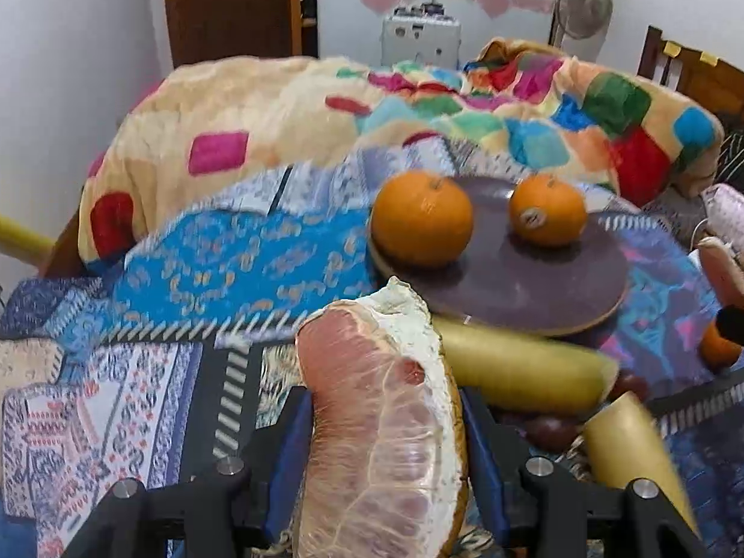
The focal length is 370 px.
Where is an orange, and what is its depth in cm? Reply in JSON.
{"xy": [420, 211], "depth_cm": 21.2}
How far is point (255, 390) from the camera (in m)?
0.186
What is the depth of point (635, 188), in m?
0.528
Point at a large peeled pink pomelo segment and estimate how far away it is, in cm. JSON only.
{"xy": [383, 496], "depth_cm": 9.0}
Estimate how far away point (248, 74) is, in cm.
61.5
